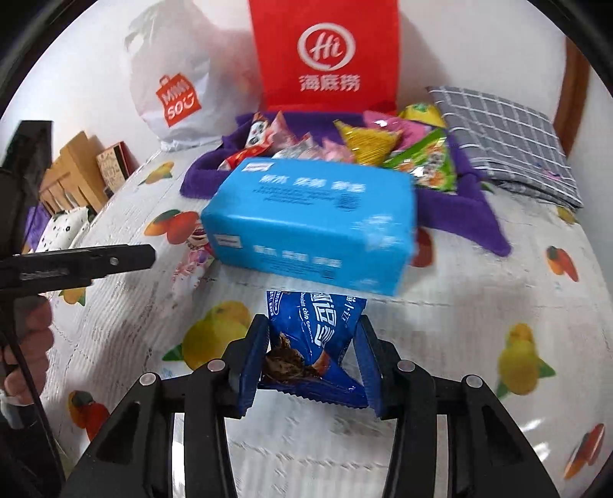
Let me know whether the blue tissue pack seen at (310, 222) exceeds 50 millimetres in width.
Yes
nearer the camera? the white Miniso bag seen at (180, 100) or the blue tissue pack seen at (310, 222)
The blue tissue pack, by the look of it.
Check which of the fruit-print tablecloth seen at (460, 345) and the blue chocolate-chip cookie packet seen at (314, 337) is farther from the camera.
That's the fruit-print tablecloth.
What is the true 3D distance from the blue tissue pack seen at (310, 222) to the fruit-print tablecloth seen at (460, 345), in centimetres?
About 14.0 centimetres apart.
